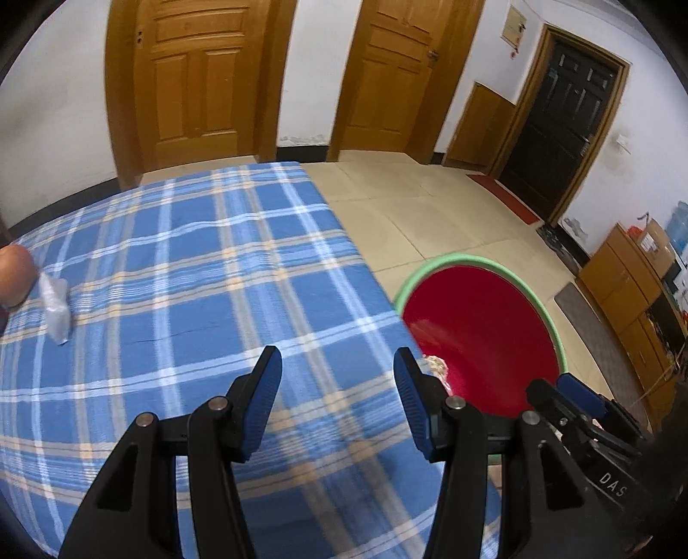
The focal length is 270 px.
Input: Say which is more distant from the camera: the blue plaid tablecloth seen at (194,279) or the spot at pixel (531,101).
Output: The spot at pixel (531,101)
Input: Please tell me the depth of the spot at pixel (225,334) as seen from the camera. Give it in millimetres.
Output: 173 millimetres
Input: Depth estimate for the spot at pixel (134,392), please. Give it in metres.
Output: 0.127 metres
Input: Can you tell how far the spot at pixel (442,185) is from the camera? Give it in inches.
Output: 70.8 inches
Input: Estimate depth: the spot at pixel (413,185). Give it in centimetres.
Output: 165.4 centimetres
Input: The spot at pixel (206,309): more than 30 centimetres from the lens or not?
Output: No
